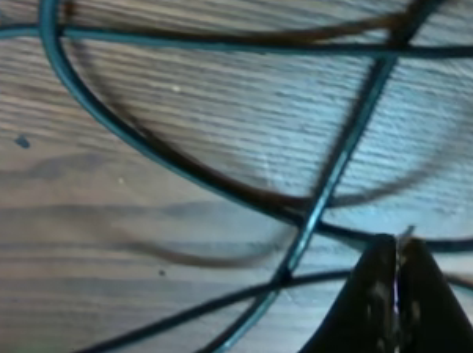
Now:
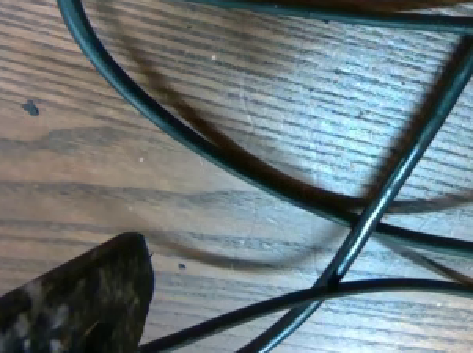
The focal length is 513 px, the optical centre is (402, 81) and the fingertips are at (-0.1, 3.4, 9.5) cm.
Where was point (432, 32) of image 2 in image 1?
[351, 56]
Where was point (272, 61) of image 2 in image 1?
[224, 89]
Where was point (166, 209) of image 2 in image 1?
[144, 222]
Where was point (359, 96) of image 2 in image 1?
[298, 113]
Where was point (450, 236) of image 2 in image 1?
[383, 228]
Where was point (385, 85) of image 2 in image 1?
[319, 102]
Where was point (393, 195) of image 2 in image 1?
[331, 194]
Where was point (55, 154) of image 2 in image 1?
[45, 181]
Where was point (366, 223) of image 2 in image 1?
[311, 221]
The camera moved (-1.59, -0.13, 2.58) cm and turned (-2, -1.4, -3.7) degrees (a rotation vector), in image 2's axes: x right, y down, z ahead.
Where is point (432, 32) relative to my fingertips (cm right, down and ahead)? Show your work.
In image 1: (351, 56)
Lens distortion: small
Corrected for the turn = (351, 56) rotated by (2, 1.4, 3.7) degrees = (366, 35)
Shift in x = 366 - 432 = -66 px
Pixels from centre = 366 - 402 = -36 px
Depth = (focal length · move right - pixels from centre · move ahead) / shift = (513 · (-1.59) - (-36) · 2.58) / (-66) = (-815.67 - (-92.88)) / (-66) = -722.79 / (-66) = 11.0 cm
Right of the camera = (x - centre x) · depth / focal length = (432 - 402) · 11.0 / 513 = 0.6 cm
Down from the camera = (y - centre y) · depth / focal length = (32 - 81) · 11.0 / 513 = -1.1 cm
From the fingertips = (right, down, depth) - fingertips = (0.6, -1.1, 11.0) - (-0.1, 3.4, 9.5) = (0.7, -4.5, 1.5) cm
Between the fingers? no
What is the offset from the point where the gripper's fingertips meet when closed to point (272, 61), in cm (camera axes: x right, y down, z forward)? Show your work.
In image 1: (224, 89)
Lens distortion: small
Corrected for the turn = (224, 89) rotated by (2, 1.4, 3.7) degrees = (238, 60)
Shift in x = 238 - 272 = -34 px
Pixels from centre = 238 - 402 = -164 px
Depth = (focal length · move right - pixels from centre · move ahead) / shift = (513 · (-1.59) - (-164) · 2.58) / (-34) = (-815.67 - (-423.12)) / (-34) = -392.55 / (-34) = 11.5 cm
Right of the camera = (x - centre x) · depth / focal length = (272 - 402) · 11.5 / 513 = -2.9 cm
Down from the camera = (y - centre y) · depth / focal length = (61 - 81) · 11.5 / 513 = -0.4 cm
From the fingertips = (right, down, depth) - fingertips = (-2.9, -0.4, 11.5) - (-0.1, 3.4, 9.5) = (-2.8, -3.8, 2.0) cm
Between the fingers? no
